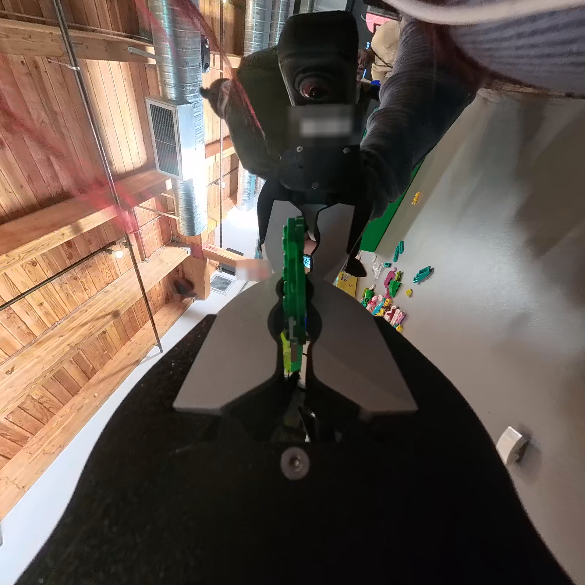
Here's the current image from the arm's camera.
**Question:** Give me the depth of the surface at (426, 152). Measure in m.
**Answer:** 0.267 metres

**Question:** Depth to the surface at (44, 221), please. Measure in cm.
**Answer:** 217.1 centimetres

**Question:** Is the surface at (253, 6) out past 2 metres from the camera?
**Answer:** Yes

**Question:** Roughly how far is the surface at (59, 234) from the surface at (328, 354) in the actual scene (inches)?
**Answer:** 116.6 inches

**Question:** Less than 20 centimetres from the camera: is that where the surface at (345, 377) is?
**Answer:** Yes

